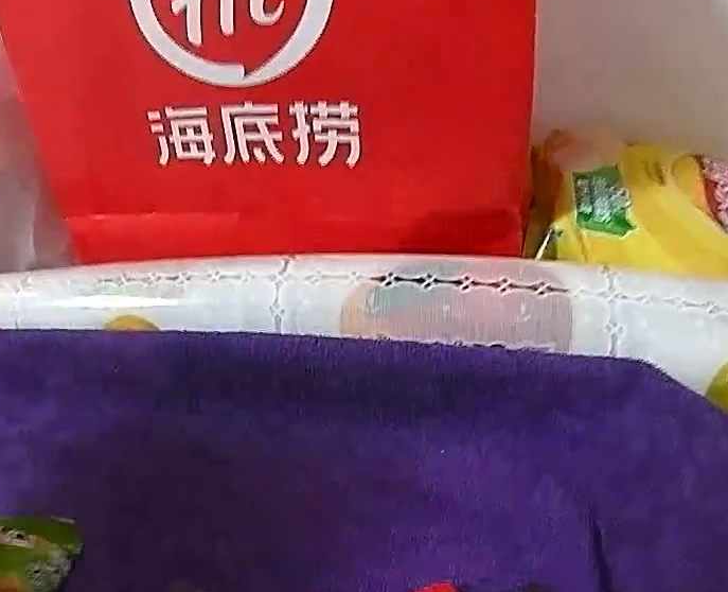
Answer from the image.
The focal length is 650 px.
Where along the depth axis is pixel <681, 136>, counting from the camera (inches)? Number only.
13.0

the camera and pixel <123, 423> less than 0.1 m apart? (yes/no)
No

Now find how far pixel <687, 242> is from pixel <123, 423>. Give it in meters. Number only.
0.254

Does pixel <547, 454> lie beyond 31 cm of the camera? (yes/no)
No

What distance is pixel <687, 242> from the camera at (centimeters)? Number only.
27.0

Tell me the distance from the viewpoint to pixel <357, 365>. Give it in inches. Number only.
9.0

